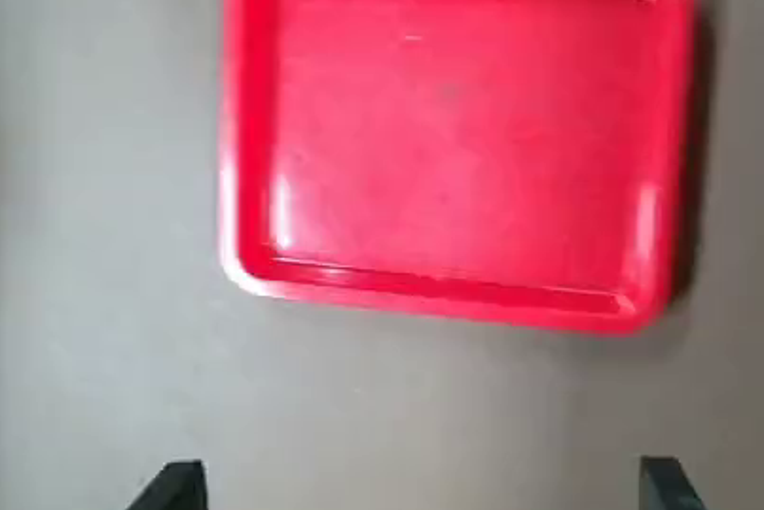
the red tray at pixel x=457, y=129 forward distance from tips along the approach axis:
0.401 metres
